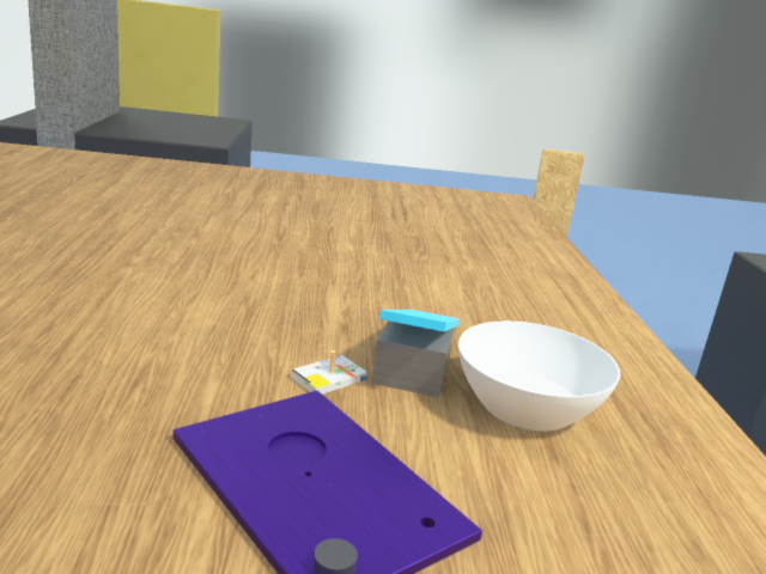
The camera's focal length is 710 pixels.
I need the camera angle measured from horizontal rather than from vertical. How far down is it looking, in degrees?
22
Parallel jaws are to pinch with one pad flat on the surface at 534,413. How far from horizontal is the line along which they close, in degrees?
29
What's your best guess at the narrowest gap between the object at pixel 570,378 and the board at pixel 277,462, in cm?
10.7
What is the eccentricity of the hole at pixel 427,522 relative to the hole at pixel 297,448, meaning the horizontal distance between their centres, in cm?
12.4
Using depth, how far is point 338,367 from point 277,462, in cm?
16.5
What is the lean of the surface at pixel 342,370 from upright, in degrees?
90
